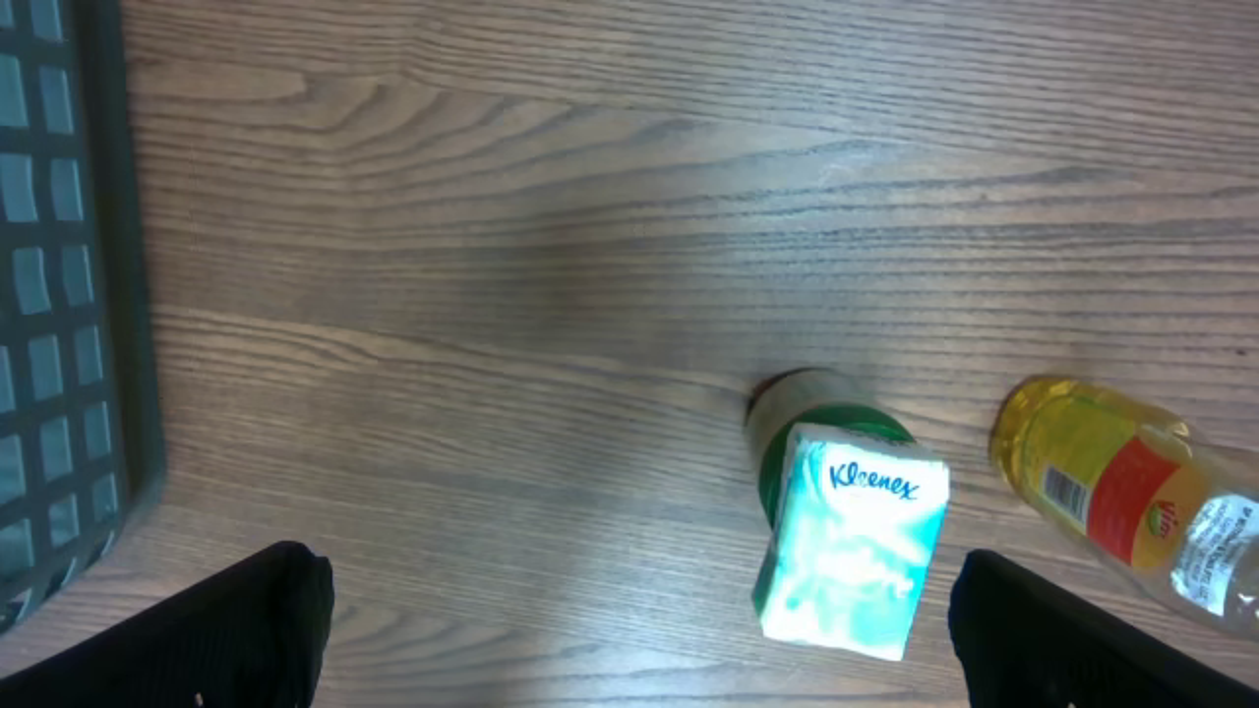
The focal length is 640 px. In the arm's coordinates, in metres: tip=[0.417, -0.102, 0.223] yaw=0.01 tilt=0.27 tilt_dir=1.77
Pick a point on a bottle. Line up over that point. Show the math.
Bottle: pixel (1104, 461)
Where the gripper would land: (653, 335)
Error right in the image ≈ 0.175 m
Error up in the image ≈ -0.034 m
Image right, in the arm's axes = (cos(yaw), sin(yaw)) = (cos(0.01), sin(0.01)) = (1.000, 0.010)
Image up, in the arm's axes = (-sin(yaw), cos(yaw)) = (-0.010, 1.000)
Move = error right * image right + error up * image up = 0.175 * (1.000, 0.010) + (-0.034) * (-0.010, 1.000) = (0.175, -0.032) m
Target = tip + move = (0.417, -0.102) + (0.175, -0.032) = (0.592, -0.134) m
Length of the move = sqrt(0.175^2 + (-0.032)^2) = 0.178 m
Lined up before moving (within 0.02 m)? 0.178 >= 0.02, so no
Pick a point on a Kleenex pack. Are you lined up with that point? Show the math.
Kleenex pack: pixel (862, 502)
Where the gripper would land: (653, 335)
Error right in the image ≈ 0.073 m
Error up in the image ≈ -0.038 m
Image right, in the arm's axes = (cos(yaw), sin(yaw)) = (cos(0.01), sin(0.01)) = (1.000, 0.010)
Image up, in the arm's axes = (-sin(yaw), cos(yaw)) = (-0.010, 1.000)
Move = error right * image right + error up * image up = 0.073 * (1.000, 0.010) + (-0.038) * (-0.010, 1.000) = (0.073, -0.037) m
Target = tip + move = (0.417, -0.102) + (0.073, -0.037) = (0.490, -0.139) m
Length of the move = sqrt(0.073^2 + (-0.037)^2) = 0.082 m
Lined up (within 0.02 m)? 0.082 >= 0.02, so no
